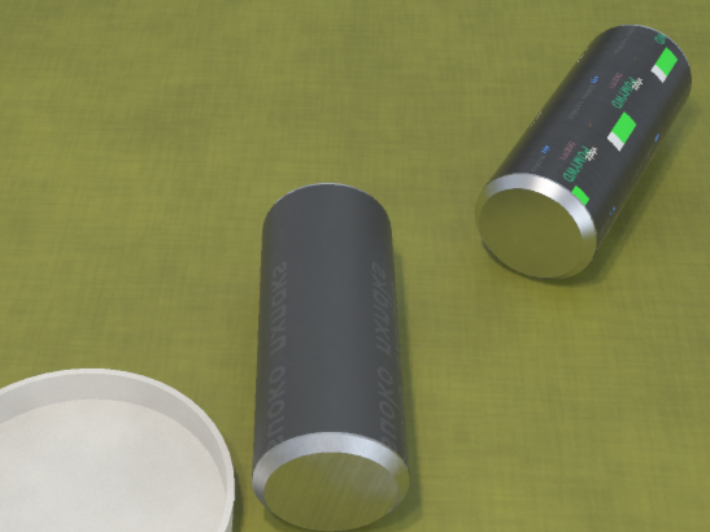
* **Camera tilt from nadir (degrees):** 46
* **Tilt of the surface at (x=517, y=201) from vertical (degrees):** 0
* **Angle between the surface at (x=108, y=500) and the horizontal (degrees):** 0
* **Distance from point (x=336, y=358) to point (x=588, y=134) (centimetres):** 16.4
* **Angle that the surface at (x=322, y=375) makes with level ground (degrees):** 6
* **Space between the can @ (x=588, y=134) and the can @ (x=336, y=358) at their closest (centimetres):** 3.9
